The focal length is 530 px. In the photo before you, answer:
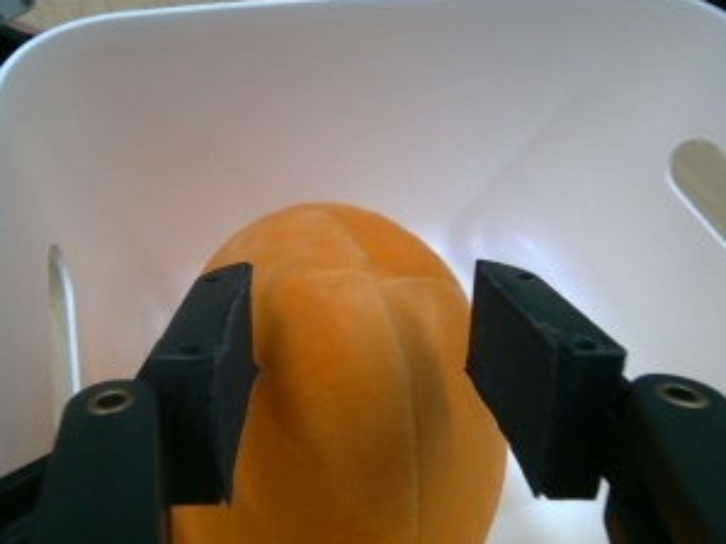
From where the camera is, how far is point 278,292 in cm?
9.9

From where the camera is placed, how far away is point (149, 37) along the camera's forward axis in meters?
0.157

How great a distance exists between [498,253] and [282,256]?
0.218 metres

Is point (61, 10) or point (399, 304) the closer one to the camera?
point (399, 304)

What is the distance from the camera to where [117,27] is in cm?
15.1

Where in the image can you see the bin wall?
(486, 108)

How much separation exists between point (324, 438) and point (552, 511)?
192 millimetres

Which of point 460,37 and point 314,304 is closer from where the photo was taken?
point 314,304

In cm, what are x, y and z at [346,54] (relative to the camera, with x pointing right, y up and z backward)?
(-0.7, 7.9, -19.1)

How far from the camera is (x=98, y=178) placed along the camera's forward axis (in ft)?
0.607

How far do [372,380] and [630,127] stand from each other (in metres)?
0.211

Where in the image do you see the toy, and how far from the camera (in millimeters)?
[353,457], 91 millimeters

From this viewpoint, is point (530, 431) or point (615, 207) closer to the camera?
point (530, 431)

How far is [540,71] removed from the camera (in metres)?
0.232

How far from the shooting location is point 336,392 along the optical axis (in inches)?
3.57

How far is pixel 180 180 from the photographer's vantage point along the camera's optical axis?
0.687 feet

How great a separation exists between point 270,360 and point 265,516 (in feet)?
0.093

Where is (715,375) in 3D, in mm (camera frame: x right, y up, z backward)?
(149, -44, -237)

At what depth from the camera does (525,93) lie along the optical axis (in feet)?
0.789
